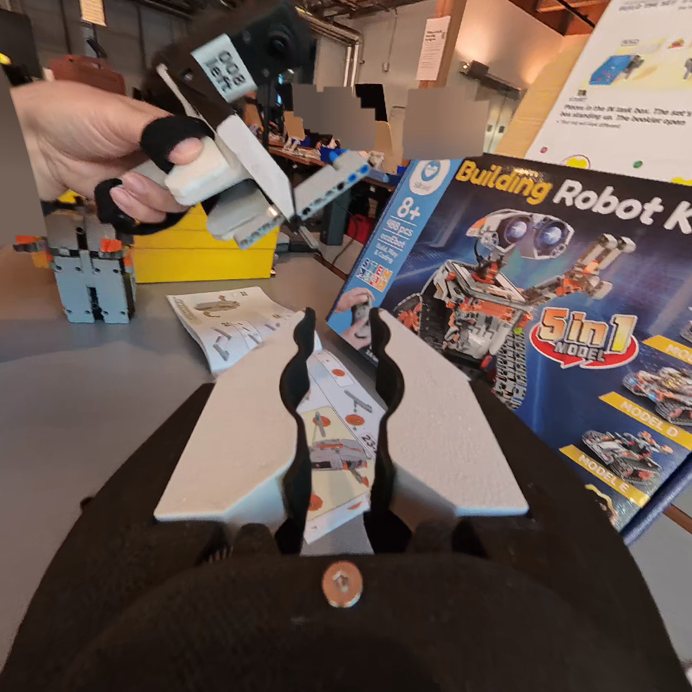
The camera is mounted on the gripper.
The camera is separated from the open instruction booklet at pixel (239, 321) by 0.397 meters.
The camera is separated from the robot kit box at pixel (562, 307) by 0.246 meters.
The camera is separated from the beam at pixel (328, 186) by 0.194 meters.
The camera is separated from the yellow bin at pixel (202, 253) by 0.488 meters.
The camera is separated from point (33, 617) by 0.051 meters.
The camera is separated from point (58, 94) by 0.203 meters.
